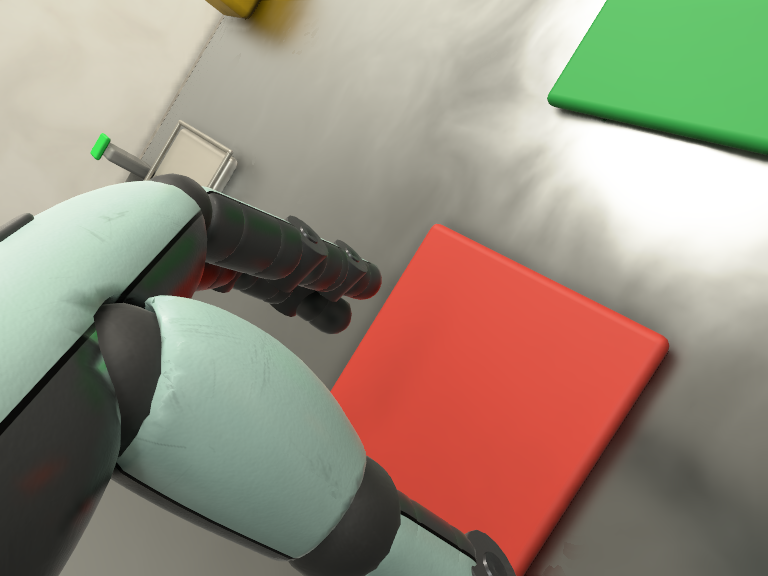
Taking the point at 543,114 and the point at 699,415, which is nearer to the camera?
the point at 699,415

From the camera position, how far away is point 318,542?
0.086 m

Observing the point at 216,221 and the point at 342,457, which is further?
the point at 216,221

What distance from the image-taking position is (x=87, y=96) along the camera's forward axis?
2941 mm

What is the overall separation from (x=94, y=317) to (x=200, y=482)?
0.076ft

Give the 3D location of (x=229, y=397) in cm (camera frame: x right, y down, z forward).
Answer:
(-1.8, 1.3, 7.6)

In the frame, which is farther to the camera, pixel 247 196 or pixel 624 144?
pixel 247 196

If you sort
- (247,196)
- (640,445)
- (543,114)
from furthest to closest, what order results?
(247,196)
(543,114)
(640,445)

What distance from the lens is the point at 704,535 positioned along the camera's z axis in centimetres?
19.2

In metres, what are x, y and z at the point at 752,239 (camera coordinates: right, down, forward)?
(0.122, -0.016, 0.214)

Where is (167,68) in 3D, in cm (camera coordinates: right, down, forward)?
(-103.2, -104.6, 308.2)

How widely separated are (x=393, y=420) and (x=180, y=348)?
0.694 feet

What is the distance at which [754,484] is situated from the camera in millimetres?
188

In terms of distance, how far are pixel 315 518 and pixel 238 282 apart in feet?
0.308

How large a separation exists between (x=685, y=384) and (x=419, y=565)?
14.9cm

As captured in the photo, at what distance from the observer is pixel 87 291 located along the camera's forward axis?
0.246 feet

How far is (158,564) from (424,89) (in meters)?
0.309

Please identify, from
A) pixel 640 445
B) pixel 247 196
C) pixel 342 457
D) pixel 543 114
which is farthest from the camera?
pixel 247 196

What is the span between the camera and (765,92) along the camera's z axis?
0.221m

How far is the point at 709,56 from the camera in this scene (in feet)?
0.792

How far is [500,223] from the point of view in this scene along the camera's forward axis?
0.291 m

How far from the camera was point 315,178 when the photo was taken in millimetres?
408

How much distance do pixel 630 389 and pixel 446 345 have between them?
8.2 centimetres
